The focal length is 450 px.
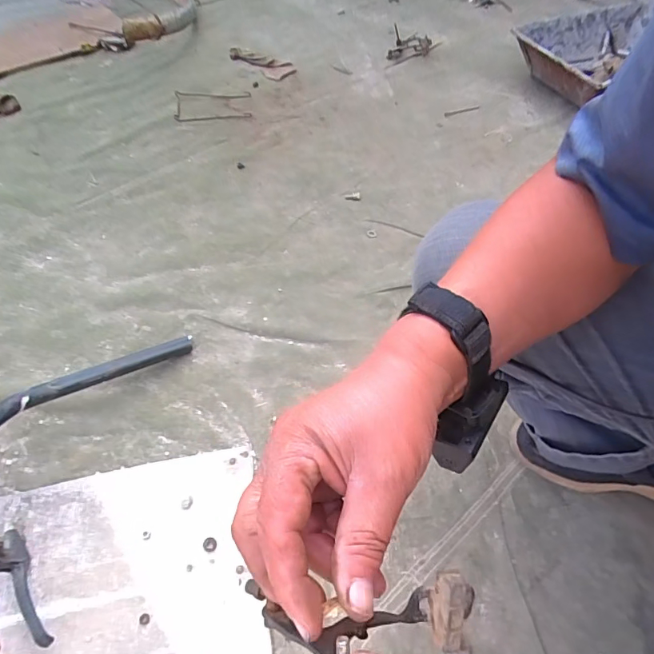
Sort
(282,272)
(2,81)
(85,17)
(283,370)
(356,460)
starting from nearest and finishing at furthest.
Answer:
(356,460), (283,370), (282,272), (2,81), (85,17)

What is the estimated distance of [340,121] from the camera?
104.9 cm

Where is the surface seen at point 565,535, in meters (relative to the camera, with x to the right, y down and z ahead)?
(0.297, 0.259, 0.565)

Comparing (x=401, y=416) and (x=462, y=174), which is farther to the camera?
(x=462, y=174)

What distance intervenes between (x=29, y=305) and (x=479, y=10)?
133.3 centimetres

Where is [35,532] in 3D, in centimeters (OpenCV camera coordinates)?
(-36.1, 25.5, 56.3)

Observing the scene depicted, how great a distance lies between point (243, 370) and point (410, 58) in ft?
3.119

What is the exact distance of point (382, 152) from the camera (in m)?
0.967

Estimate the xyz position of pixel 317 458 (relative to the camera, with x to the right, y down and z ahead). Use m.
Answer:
(-0.004, 0.062, 0.214)

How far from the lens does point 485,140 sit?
1.019 meters

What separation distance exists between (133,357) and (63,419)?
0.127 m

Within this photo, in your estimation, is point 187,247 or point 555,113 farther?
point 555,113

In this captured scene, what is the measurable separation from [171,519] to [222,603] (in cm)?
11.7

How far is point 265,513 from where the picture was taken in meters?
0.201

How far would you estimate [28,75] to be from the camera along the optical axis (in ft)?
3.597

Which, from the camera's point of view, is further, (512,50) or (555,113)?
(512,50)

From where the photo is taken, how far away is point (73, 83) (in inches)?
43.67

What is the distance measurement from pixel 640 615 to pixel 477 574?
0.594 ft

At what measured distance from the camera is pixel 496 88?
1126 mm

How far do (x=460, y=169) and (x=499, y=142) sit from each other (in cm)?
14.5

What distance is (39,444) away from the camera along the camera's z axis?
62.3cm

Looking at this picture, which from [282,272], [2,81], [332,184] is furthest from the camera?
[2,81]

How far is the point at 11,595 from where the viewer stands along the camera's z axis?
523 mm
